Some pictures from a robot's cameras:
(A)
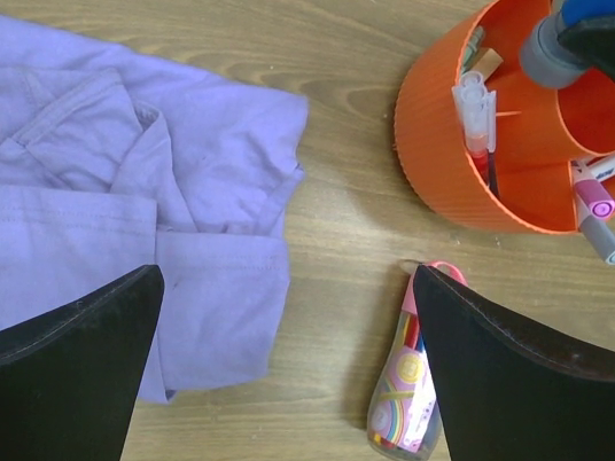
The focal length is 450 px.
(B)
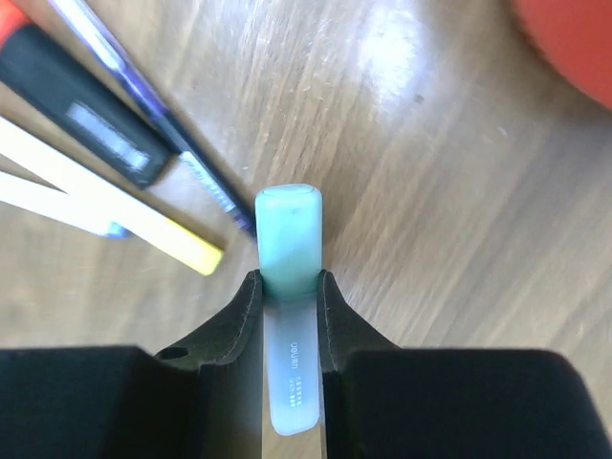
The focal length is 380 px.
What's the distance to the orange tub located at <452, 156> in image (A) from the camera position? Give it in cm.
25.2 centimetres

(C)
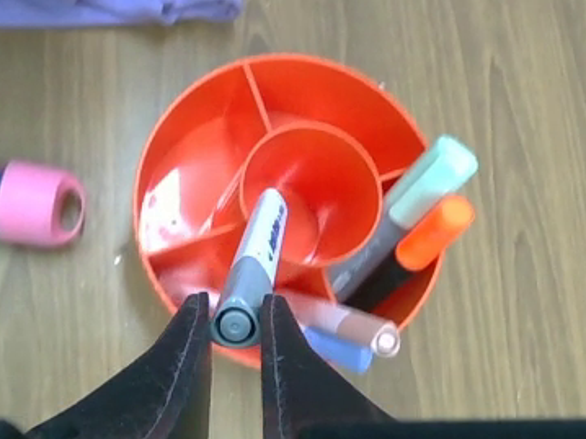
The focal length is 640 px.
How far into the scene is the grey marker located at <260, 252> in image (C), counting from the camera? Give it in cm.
16.3 centimetres

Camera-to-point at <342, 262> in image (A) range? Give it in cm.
32.4 centimetres

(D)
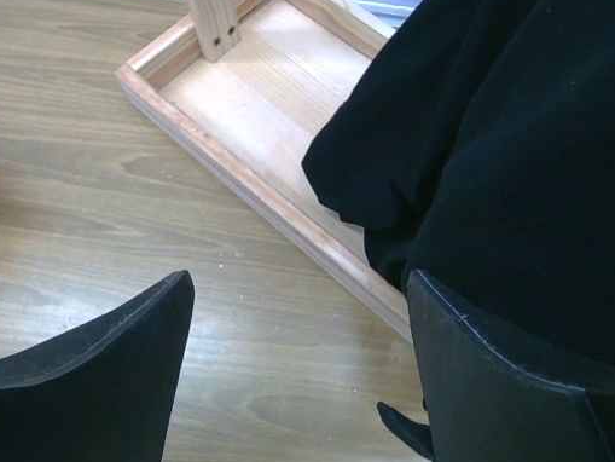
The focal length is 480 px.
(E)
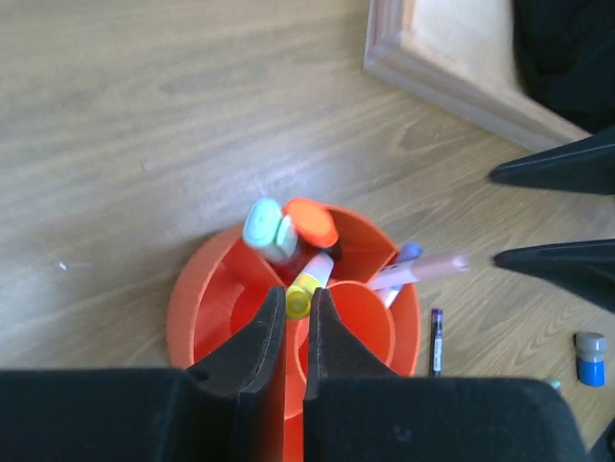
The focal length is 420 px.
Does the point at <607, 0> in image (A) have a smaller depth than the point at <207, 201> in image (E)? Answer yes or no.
yes

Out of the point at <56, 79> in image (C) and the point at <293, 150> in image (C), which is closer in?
the point at <293, 150> in image (C)

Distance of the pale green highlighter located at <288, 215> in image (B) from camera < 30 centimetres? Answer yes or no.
yes

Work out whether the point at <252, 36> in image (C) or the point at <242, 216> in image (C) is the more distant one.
the point at <252, 36> in image (C)

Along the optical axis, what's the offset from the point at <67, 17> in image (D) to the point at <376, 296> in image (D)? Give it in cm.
-16.6 centimetres

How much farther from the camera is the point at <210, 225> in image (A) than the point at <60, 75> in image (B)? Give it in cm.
12.2 centimetres

